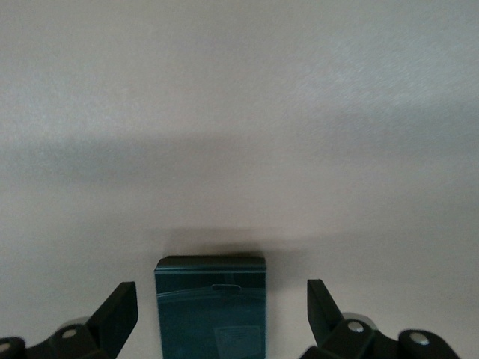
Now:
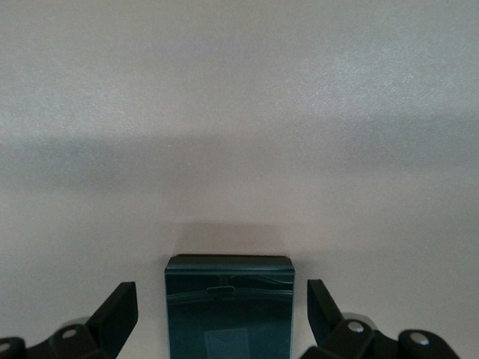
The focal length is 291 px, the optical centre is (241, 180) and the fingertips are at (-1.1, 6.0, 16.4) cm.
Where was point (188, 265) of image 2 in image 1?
[176, 265]
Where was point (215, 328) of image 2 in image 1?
[204, 327]
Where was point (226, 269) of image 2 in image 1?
[210, 269]
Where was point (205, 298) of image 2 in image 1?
[192, 297]
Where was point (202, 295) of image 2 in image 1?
[190, 293]
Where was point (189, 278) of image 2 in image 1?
[177, 277]
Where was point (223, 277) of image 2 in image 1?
[206, 276]
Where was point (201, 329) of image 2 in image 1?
[190, 327]
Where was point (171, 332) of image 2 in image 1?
[162, 331]
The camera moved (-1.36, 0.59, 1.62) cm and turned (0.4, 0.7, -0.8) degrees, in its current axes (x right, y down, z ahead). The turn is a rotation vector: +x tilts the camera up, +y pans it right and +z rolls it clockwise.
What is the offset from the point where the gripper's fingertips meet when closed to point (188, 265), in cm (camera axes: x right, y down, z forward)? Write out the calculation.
In image 1: (176, 265)
Lens distortion: small
With the camera's turn undone = (176, 265) rotated by (-0.4, -0.7, 0.8) degrees = (171, 267)
Parallax in x = 171 - 188 = -17 px
Pixels from centre = 171 - 241 = -70 px
Depth = (focal length × move right - pixels from centre × move ahead) / parallax = (291 × (-1.36) - (-70) × 1.62) / (-17) = (-395.76 - (-113.4)) / (-17) = -282.36 / (-17) = 16.6 cm
Right of the camera = (x - centre x) × depth / focal length = (188 - 241) × 16.6 / 291 = -3.0 cm
Down from the camera = (y - centre y) × depth / focal length = (265 - 180) × 16.6 / 291 = 4.8 cm
From the fingertips = (right, down, depth) - fingertips = (-3.0, 4.8, 16.6) - (-1.1, 6.0, 16.4) = (-1.9, -1.2, 0.2) cm
Between the fingers? maybe
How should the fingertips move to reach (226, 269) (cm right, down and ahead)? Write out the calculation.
In image 1: (210, 269)
Lens distortion: small
With the camera's turn undone = (210, 269) rotated by (-0.4, -0.7, 0.8) degrees = (205, 271)
Parallax in x = 205 - 226 = -21 px
Pixels from centre = 205 - 241 = -36 px
Depth = (focal length × move right - pixels from centre × move ahead) / parallax = (291 × (-1.36) - (-36) × 1.62) / (-21) = (-395.76 - (-58.32)) / (-21) = -337.44 / (-21) = 16.1 cm
Right of the camera = (x - centre x) × depth / focal length = (226 - 241) × 16.1 / 291 = -0.8 cm
Down from the camera = (y - centre y) × depth / focal length = (269 - 180) × 16.1 / 291 = 4.9 cm
From the fingertips = (right, down, depth) - fingertips = (-0.8, 4.9, 16.1) - (-1.1, 6.0, 16.4) = (0.3, -1.1, -0.3) cm
Between the fingers? maybe
